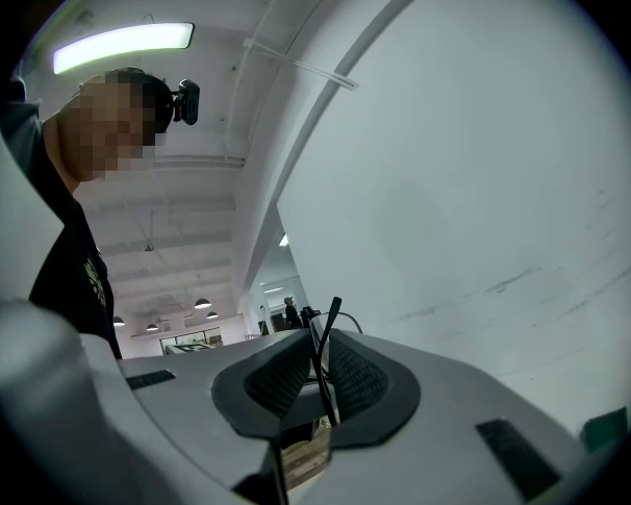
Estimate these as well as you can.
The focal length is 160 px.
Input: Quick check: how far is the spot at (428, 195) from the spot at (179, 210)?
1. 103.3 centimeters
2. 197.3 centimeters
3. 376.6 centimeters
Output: 3.
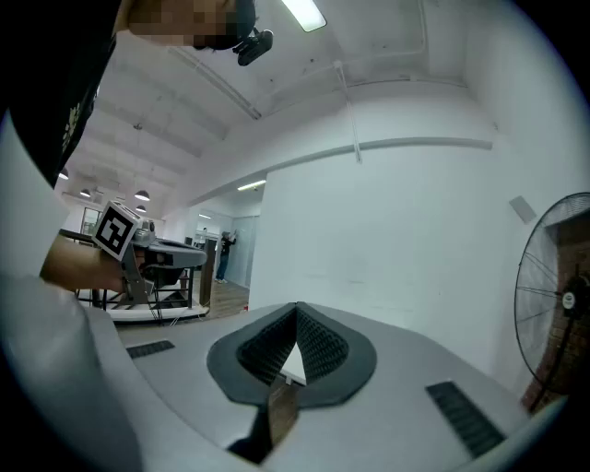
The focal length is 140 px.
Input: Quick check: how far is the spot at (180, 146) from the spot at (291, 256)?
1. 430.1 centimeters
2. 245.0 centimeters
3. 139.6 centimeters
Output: 1.
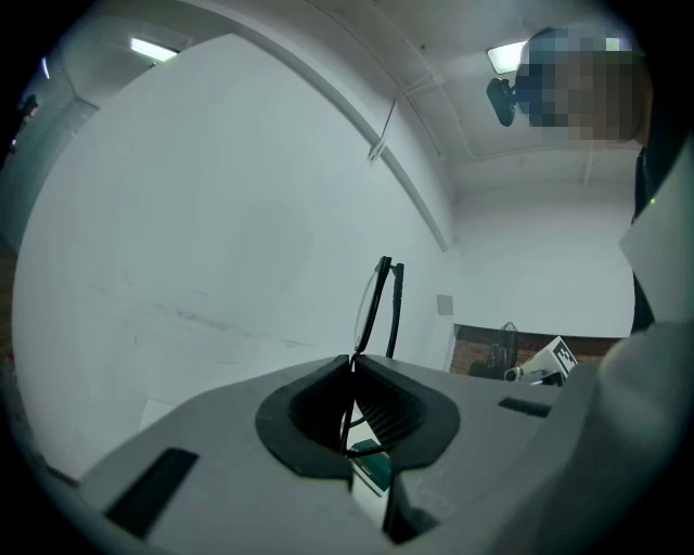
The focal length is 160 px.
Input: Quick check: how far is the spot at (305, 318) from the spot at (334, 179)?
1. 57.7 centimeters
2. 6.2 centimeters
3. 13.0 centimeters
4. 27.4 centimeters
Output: 1.
